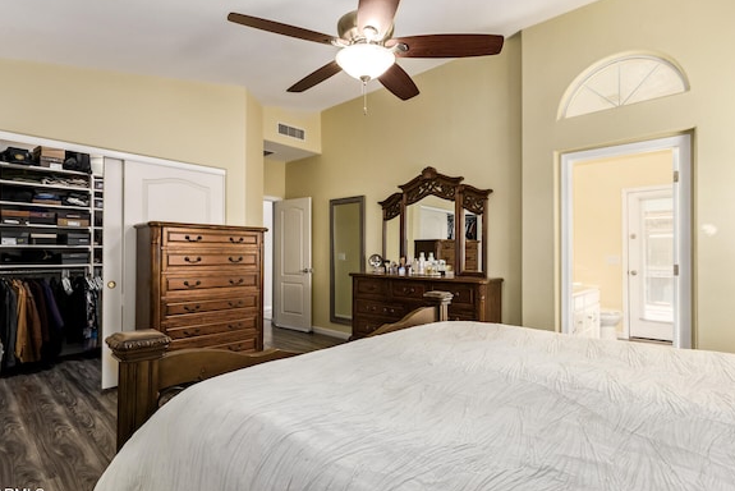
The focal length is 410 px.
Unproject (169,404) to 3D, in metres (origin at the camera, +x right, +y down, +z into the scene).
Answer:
(-0.55, 0.44, 1.12)

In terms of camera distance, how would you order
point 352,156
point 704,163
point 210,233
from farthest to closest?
point 352,156 > point 210,233 > point 704,163

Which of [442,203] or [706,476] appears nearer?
[706,476]

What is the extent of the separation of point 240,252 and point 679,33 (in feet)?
12.3

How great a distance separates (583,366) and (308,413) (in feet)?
3.24

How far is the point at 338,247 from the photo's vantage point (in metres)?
5.50

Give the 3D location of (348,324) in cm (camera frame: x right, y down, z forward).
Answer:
(-26, 103, 537)

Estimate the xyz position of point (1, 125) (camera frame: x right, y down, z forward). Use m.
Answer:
(-2.62, -0.85, 2.90)

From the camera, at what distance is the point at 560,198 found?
342 centimetres

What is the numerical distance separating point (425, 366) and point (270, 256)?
698cm

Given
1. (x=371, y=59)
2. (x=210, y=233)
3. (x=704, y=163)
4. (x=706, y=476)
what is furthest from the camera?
(x=210, y=233)

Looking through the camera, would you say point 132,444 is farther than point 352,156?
No

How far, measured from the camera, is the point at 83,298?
425cm

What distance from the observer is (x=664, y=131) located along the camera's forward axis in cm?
289

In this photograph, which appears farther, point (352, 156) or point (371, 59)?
point (352, 156)

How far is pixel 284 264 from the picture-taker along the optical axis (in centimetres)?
615

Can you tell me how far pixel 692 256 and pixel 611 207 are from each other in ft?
8.82

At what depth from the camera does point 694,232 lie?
2.83 m

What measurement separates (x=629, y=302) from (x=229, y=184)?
5017 mm

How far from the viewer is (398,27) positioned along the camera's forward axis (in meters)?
3.22

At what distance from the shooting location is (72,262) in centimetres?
454

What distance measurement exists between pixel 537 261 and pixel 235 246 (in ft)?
8.69

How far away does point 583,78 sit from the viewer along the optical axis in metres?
3.29
